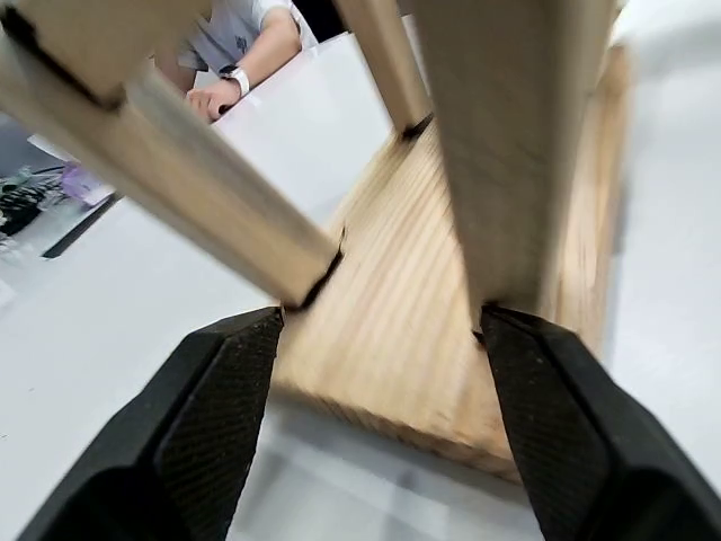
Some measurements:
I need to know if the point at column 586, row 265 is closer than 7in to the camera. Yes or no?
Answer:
yes
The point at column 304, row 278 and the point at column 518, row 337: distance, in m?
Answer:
approximately 0.103m
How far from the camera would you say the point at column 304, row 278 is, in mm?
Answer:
approximately 155mm
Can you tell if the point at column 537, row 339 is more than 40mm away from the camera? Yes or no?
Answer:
yes
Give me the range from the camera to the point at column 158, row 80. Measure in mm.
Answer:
approximately 108mm
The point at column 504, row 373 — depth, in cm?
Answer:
approximately 8.0cm
